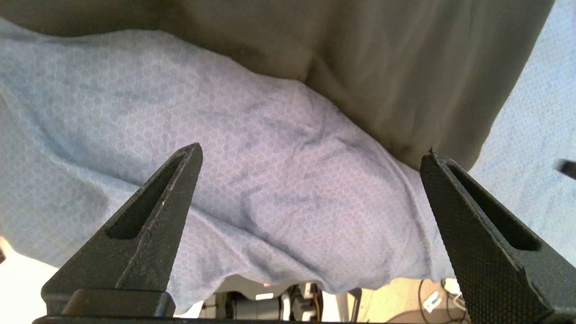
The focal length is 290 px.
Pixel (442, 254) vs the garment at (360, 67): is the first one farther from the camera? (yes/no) yes
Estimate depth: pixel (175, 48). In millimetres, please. about 226 millimetres
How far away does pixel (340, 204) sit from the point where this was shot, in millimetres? about 300 millimetres
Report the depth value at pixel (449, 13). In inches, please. about 10.7 inches
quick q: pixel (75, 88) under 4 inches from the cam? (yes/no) no
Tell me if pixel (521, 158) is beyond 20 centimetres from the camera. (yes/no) yes
